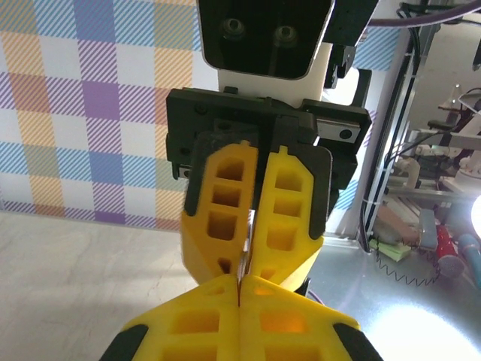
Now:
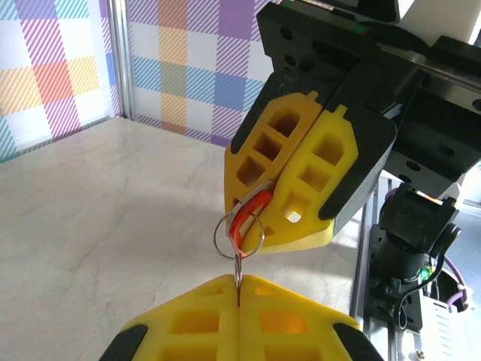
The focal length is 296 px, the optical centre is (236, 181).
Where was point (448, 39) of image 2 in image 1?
moved
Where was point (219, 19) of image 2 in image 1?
[85, 103]
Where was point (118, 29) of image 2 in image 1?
out of view
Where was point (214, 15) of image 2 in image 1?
[78, 99]
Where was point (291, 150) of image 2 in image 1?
moved
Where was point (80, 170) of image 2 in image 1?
out of view
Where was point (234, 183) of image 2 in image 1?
moved
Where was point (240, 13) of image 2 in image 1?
[106, 97]
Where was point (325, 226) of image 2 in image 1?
moved
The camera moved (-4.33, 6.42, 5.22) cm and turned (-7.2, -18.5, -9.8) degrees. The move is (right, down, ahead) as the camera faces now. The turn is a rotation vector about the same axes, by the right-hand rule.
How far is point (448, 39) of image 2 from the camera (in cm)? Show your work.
In image 1: it moved, so can't triangulate
Depth by eye: about 9.7 cm
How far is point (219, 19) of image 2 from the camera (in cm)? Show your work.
In image 1: (85, 103)
Lens distortion: small
Corrected for the turn = (85, 103) rotated by (7.2, 18.5, 9.8) degrees = (205, 55)
Shift in y = 55 - 19 = 36 px
Pixels from centre = 55 - 181 = -126 px
Depth = (focal length * move down - pixels from centre * move ahead) / shift = (296 * 6.42 - (-126) * 5.22) / 36 = (1900.32 - (-657.72)) / 36 = 2558.04 / 36 = 71.1 cm
